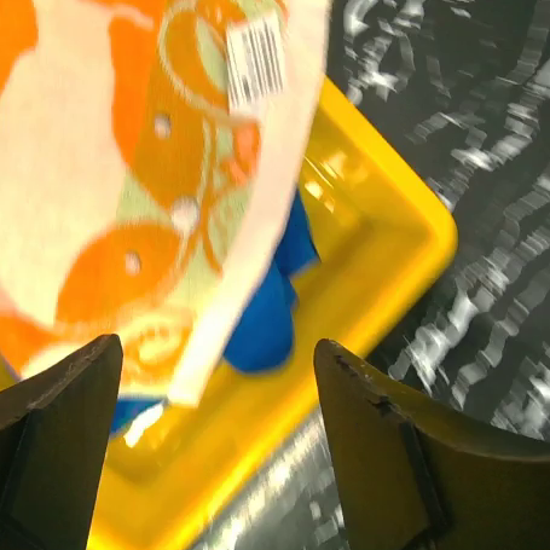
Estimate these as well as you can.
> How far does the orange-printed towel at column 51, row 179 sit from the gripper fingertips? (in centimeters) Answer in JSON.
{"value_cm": 11.6}
